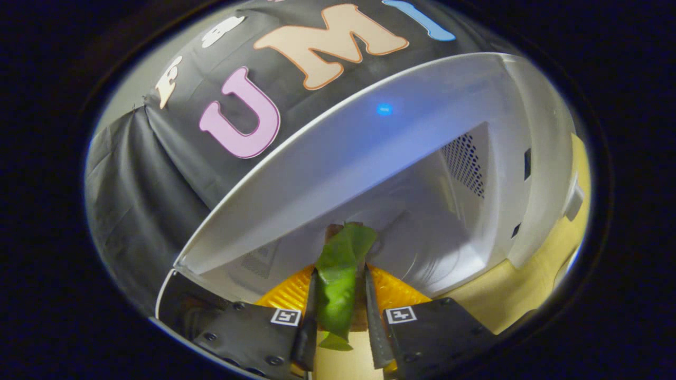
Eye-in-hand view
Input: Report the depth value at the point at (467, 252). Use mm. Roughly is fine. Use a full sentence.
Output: The point at (467, 252) has a depth from the camera of 144 millimetres.
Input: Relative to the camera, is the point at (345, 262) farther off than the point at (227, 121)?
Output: Nope.
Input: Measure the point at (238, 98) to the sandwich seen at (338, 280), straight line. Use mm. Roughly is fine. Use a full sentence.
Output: The distance of the point at (238, 98) from the sandwich seen at (338, 280) is about 562 millimetres.
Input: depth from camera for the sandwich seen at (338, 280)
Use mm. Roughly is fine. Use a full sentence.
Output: Seen from the camera, the sandwich seen at (338, 280) lies at a depth of 104 millimetres.
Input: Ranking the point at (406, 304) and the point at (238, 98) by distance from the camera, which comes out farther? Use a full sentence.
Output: Comparing how far the point at (406, 304) and the point at (238, 98) are from the camera, the farther is the point at (238, 98).
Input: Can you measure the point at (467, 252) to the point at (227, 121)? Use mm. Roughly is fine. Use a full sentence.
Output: The distance separating the point at (467, 252) and the point at (227, 121) is roughly 670 millimetres.
